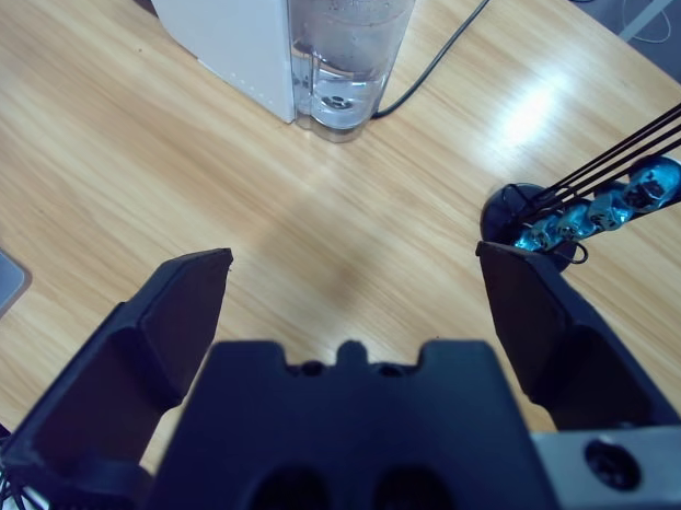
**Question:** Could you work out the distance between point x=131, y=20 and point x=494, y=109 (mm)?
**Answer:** 430

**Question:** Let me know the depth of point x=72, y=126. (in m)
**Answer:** 0.338

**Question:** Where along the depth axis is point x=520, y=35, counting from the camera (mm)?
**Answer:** 428

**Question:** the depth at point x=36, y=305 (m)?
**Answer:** 0.293

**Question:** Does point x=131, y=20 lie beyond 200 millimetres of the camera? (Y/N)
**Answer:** Y

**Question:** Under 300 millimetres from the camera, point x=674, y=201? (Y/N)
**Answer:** Y

